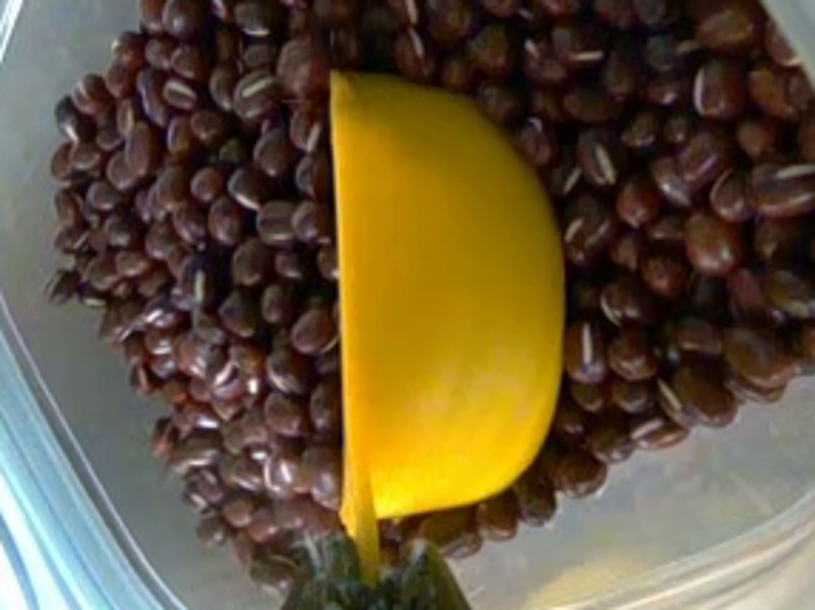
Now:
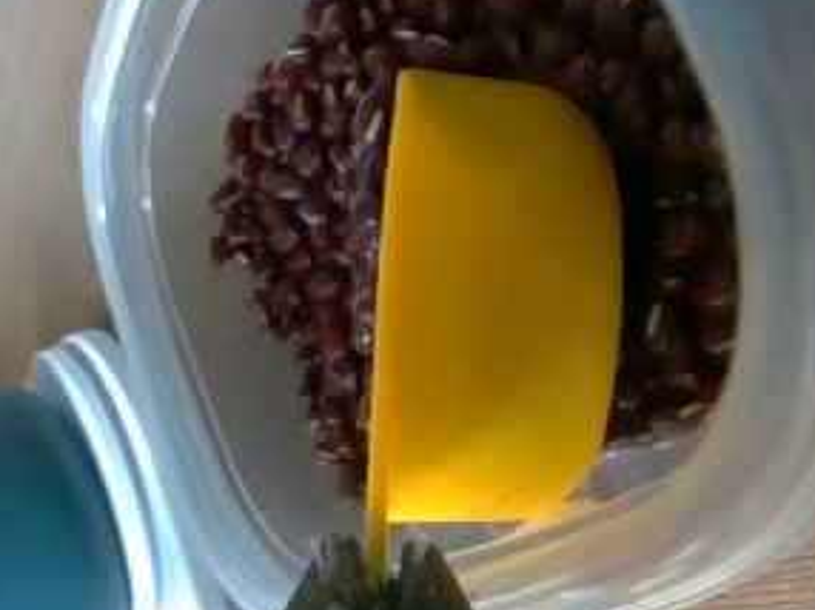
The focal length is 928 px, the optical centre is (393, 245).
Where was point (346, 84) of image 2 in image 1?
[205, 83]
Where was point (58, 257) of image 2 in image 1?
out of view
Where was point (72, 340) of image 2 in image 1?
out of view
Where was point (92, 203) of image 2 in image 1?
out of view
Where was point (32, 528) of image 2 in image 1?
out of view
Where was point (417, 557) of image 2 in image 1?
on the gripper
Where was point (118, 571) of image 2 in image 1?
out of view
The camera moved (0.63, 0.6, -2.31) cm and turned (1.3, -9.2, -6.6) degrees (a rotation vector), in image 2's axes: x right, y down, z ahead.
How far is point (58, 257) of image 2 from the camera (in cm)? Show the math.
Match in image 1: out of view, so can't triangulate
Estimated depth ~ 52.2 cm
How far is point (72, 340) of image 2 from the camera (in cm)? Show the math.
Match in image 1: out of view, so can't triangulate
Estimated depth ~ 43.1 cm
